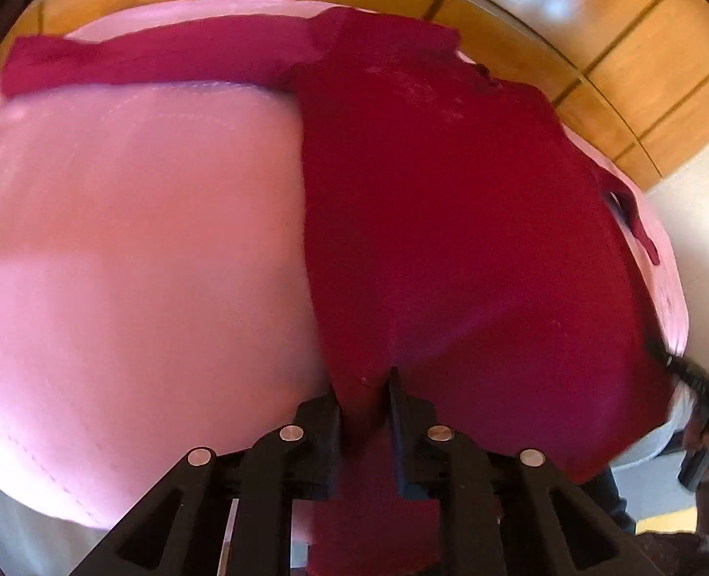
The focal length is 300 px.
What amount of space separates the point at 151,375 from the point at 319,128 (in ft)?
0.537

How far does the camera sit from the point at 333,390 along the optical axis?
104mm

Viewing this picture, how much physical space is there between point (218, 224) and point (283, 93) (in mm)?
138

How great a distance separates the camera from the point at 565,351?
14.2 centimetres

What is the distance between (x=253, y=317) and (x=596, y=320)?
0.716 feet

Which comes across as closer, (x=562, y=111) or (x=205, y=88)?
(x=205, y=88)

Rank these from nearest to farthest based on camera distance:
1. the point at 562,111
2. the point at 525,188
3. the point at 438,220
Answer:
the point at 438,220 → the point at 525,188 → the point at 562,111

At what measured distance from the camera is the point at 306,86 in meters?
0.186

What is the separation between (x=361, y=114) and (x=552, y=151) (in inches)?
8.63

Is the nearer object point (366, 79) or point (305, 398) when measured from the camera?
point (305, 398)

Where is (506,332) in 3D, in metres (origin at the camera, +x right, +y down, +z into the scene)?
(0.077, 0.022, 0.137)

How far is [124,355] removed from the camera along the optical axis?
0.308 ft

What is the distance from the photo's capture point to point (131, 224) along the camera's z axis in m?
0.116

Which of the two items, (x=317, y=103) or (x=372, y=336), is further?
(x=317, y=103)

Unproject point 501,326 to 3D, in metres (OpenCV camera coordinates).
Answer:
(0.075, 0.019, 0.138)

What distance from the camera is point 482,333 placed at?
5.25 inches

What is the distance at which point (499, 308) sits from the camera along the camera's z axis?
5.56 inches

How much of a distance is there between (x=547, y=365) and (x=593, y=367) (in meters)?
0.050

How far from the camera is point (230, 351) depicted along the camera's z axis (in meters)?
0.111

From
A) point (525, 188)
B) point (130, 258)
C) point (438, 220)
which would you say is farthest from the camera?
point (525, 188)

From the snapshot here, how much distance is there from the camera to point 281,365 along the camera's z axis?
0.116 metres

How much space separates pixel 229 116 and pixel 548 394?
0.260 meters

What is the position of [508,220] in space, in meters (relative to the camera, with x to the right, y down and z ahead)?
(0.101, -0.045, 0.175)
